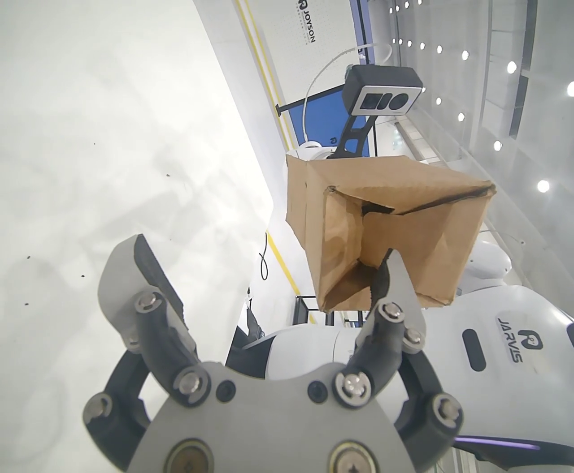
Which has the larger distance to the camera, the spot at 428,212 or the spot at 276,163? spot at 276,163
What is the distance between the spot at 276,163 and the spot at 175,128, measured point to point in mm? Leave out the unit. 2418
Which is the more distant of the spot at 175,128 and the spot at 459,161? spot at 459,161
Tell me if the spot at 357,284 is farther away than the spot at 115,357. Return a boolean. False
